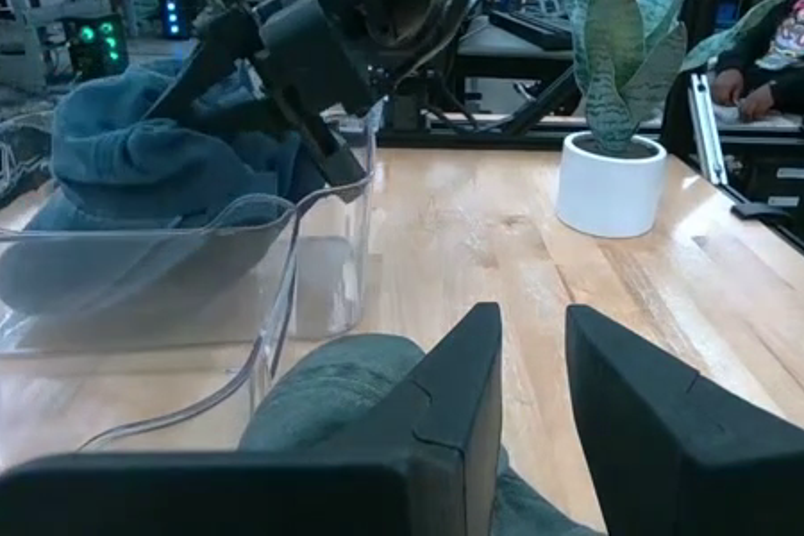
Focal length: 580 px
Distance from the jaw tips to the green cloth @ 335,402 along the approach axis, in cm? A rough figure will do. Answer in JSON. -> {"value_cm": 5}
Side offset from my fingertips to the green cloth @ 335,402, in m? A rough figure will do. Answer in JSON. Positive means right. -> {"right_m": -0.05}
